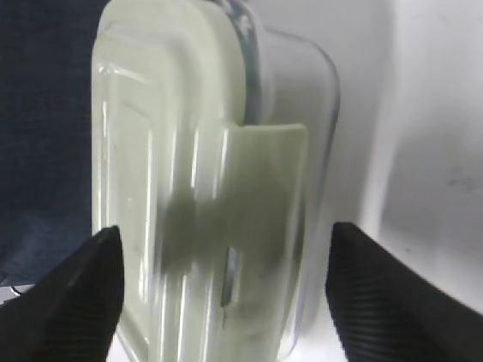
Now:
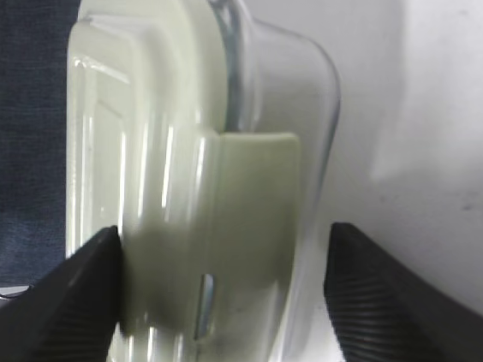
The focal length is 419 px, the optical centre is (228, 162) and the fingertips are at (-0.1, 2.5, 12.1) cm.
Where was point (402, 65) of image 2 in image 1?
[393, 63]
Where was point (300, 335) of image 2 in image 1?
[310, 306]
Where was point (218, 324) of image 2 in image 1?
[241, 292]
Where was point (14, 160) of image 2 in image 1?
[32, 162]
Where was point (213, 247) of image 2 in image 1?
[235, 224]
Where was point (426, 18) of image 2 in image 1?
[412, 19]
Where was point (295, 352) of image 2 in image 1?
[306, 323]
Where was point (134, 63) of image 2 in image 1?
[162, 69]
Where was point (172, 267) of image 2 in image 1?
[200, 243]
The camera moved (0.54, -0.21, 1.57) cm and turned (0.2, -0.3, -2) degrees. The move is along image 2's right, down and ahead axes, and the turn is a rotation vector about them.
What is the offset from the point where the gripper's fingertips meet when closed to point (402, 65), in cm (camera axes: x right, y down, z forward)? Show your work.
Same point in image 1: (393, 63)
Lens distortion: small
Without the rotation = (393, 63) rotated by (-0.2, 0.3, 2) degrees = (399, 70)
Shift in y = 70 - 65 = 5 px, too small to triangulate
Depth ≈ 11.4 cm
Right of the camera = (x - centre x) · depth / focal length = (402 - 228) · 11.4 / 419 = 4.7 cm
Down from the camera = (y - centre y) · depth / focal length = (65 - 162) · 11.4 / 419 = -2.6 cm
Offset = (right, down, depth) - fingertips = (4.7, -2.6, 11.4) - (-0.1, 2.5, 12.1) = (4.8, -5.1, -0.7) cm
Between the fingers? no
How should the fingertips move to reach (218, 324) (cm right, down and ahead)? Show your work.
Same point in image 1: (241, 292)
Lens distortion: small
Without the rotation = (241, 292) rotated by (-0.2, 0.3, 2) degrees = (239, 294)
Shift in y = 294 - 324 = -30 px
Pixels from centre = 294 - 162 = 132 px
Depth = (focal length · move down - pixels from centre · move ahead) / shift = (419 · (-0.21) - 132 · 1.57) / (-30) = (-87.99 - 207.24) / (-30) = -295.23 / (-30) = 9.8 cm
Right of the camera = (x - centre x) · depth / focal length = (218 - 228) · 9.8 / 419 = -0.2 cm
Down from the camera = (y - centre y) · depth / focal length = (324 - 162) · 9.8 / 419 = 3.8 cm
Offset = (right, down, depth) - fingertips = (-0.2, 3.8, 9.8) - (-0.1, 2.5, 12.1) = (-0.1, 1.3, -2.3) cm
Between the fingers? maybe
